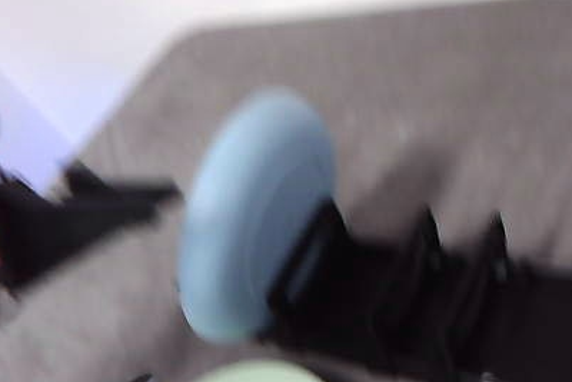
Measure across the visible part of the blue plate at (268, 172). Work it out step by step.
Physical span ≈ 17.9 cm
Edges: (193, 328), (305, 103)
Span in pixels = √((305 - 193)² + (328 - 103)²) = 251 px
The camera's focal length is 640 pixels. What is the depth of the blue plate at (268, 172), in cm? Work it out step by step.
Depth = focal length × physical span / span in pixels = 640 × 17.9 / 251 = 45.6 cm
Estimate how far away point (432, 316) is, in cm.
49.2
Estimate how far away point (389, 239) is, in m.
0.574
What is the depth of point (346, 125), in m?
0.700
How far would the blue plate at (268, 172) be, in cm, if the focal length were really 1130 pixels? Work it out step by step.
Depth = focal length × physical span / span in pixels = 1130 × 17.9 / 251 = 80.6 cm
